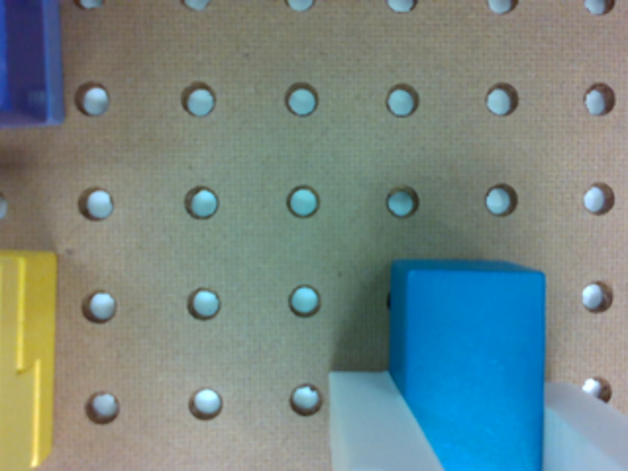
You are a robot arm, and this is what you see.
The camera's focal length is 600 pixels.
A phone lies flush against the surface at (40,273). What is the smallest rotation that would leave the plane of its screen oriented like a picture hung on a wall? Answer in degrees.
about 1°
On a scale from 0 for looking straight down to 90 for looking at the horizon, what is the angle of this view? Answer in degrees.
about 4°
